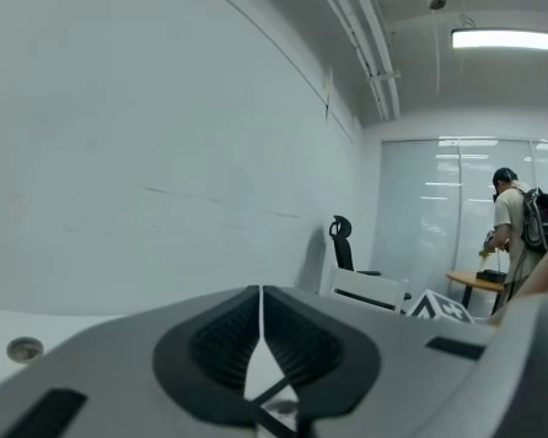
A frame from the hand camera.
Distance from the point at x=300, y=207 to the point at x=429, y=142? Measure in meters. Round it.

2.29 m

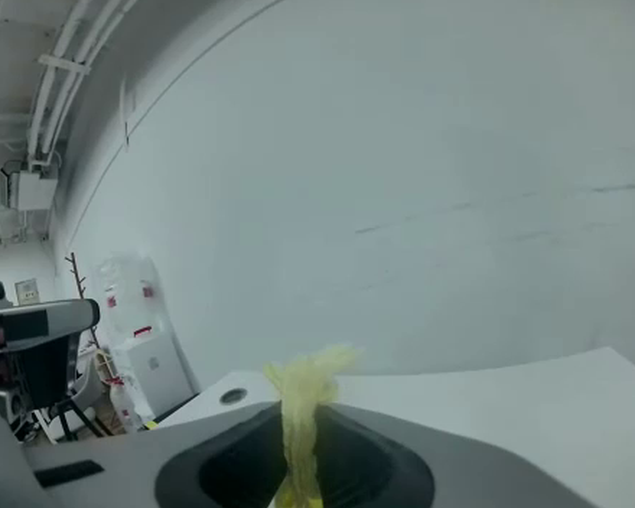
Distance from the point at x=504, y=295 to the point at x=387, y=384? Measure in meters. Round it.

0.43 m

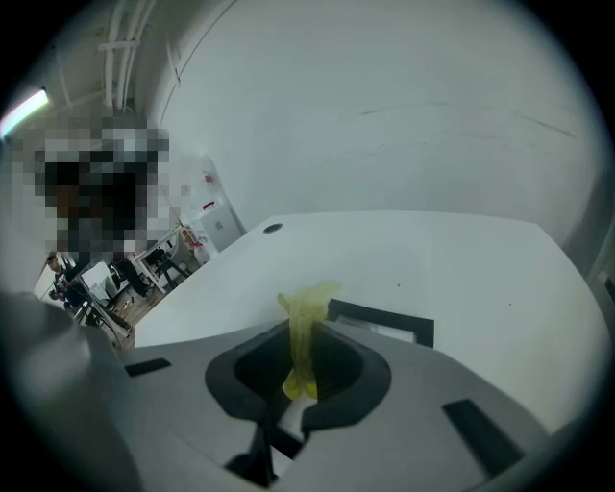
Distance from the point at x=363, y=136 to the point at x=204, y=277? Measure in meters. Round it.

0.73 m

